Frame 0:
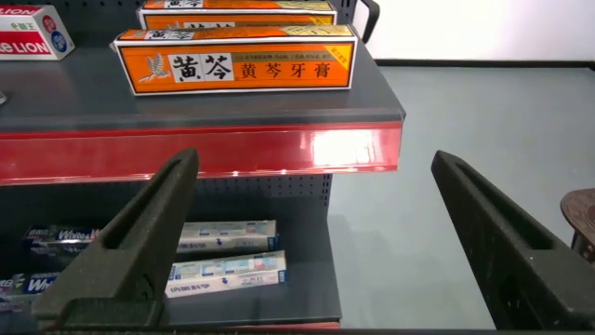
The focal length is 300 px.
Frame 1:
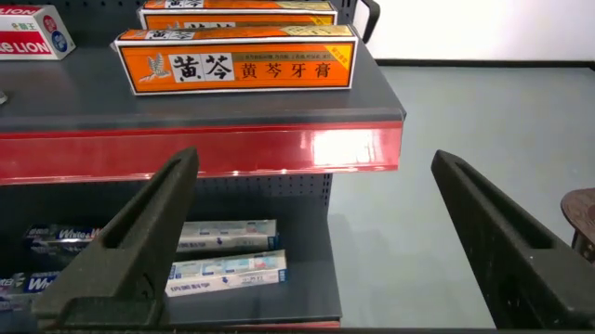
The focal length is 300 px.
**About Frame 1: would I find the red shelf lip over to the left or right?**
Left

